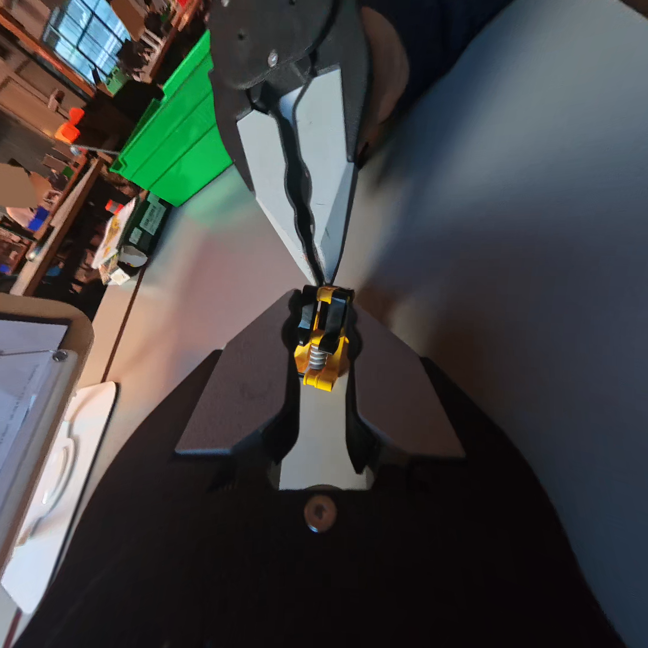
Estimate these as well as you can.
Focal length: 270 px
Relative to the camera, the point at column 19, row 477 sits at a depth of 229 mm.
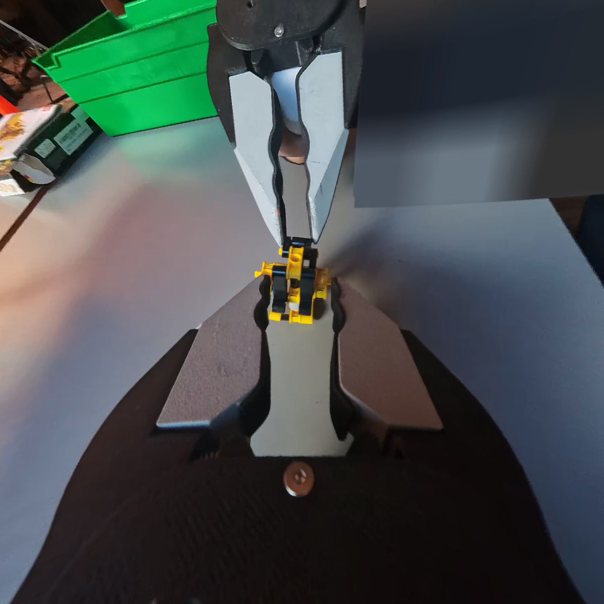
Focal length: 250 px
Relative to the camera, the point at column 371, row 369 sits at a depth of 78 mm.
